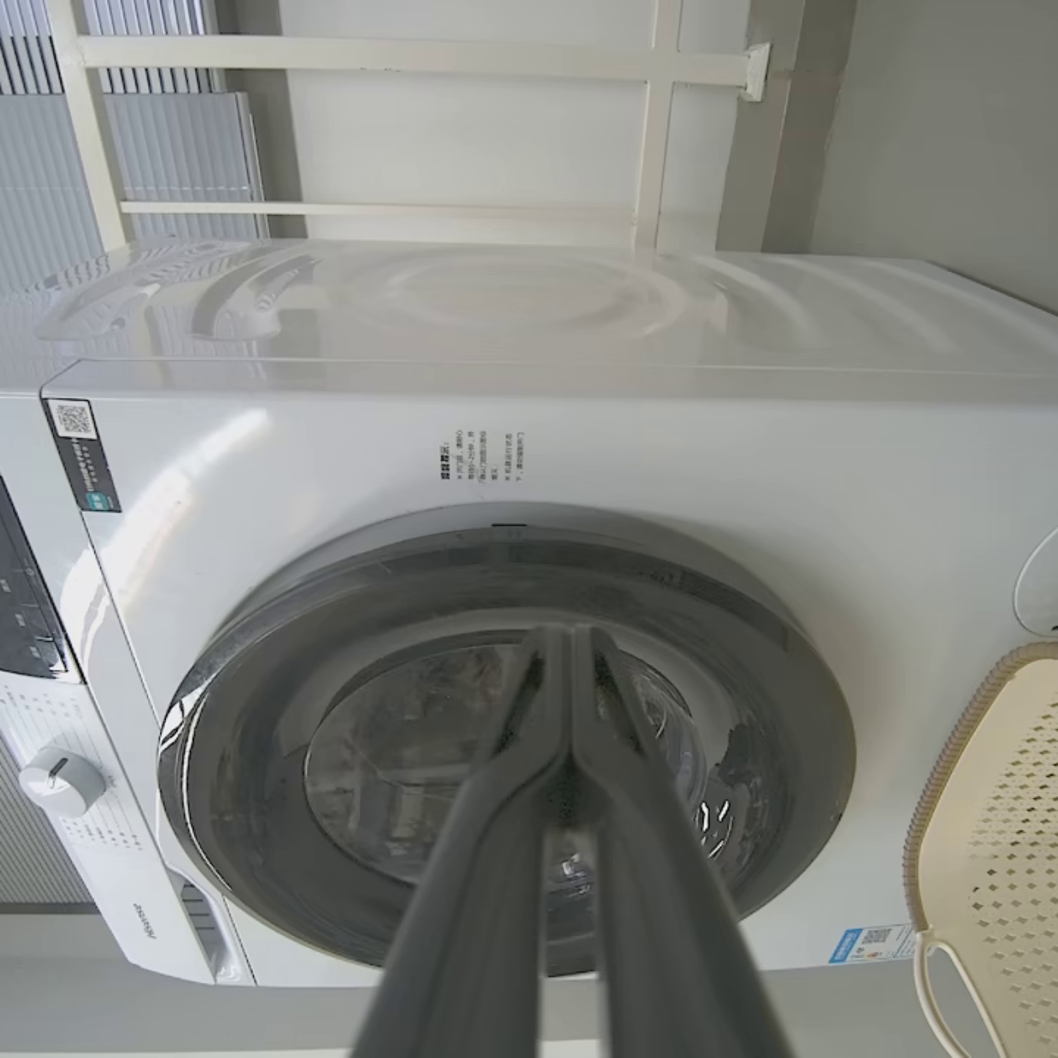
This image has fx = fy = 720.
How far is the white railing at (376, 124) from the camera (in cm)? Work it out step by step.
Physical size: about 83.1 cm
Edges: (72, 124), (667, 124)
Size in the image = 667 - 72 = 595 px
Depth = focal length * physical size / size in the image = 720 * 83.1 / 595 = 100.6 cm
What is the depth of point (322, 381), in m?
0.375
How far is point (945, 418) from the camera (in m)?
0.385
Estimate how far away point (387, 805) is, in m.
0.548
